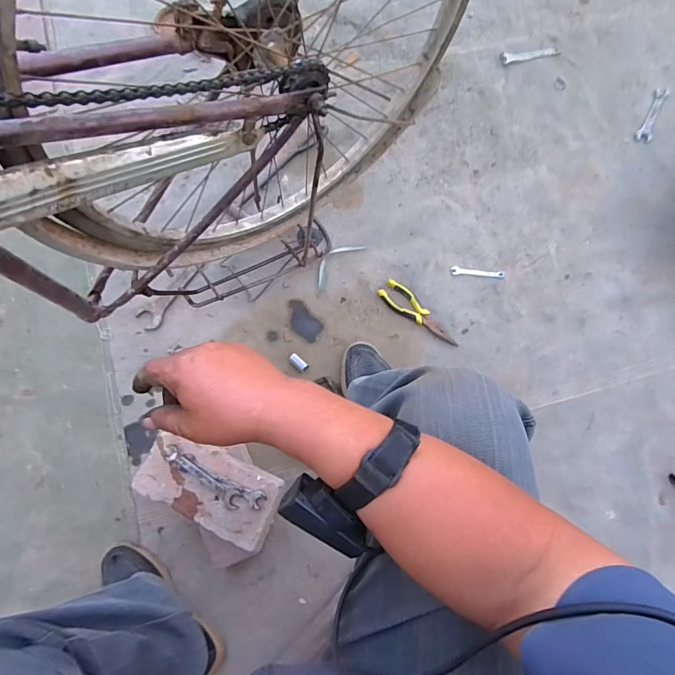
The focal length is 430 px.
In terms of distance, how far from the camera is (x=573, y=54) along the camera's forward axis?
1.023 m

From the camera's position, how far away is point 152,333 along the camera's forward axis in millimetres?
884

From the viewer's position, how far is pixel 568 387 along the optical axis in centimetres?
83.5

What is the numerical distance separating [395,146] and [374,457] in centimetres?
86.0

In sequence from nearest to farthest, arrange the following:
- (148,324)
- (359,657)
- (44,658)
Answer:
(359,657)
(44,658)
(148,324)

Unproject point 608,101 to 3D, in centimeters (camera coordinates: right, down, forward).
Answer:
(63.3, -55.3, 99.8)

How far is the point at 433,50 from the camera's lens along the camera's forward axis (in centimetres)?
67.2

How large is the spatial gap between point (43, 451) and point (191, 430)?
0.695 meters

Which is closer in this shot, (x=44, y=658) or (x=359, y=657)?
(x=359, y=657)

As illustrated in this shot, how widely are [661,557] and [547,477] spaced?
0.737 ft

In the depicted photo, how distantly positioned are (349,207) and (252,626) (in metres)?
0.840

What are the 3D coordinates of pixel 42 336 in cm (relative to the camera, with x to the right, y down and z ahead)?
(-60.2, -0.2, 87.0)

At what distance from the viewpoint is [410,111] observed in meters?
0.770

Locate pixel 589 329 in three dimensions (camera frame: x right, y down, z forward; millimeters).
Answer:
(512, -17, 867)

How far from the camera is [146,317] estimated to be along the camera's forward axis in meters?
0.895

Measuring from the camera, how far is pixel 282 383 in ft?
1.089

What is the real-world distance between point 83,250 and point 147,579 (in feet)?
1.755

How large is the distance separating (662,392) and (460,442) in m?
0.694

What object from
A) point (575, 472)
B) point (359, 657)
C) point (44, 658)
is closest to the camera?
point (359, 657)

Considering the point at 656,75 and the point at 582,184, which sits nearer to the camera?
the point at 582,184

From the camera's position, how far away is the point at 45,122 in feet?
1.176

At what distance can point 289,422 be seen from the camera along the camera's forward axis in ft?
1.015

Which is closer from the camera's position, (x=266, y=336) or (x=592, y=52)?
(x=266, y=336)
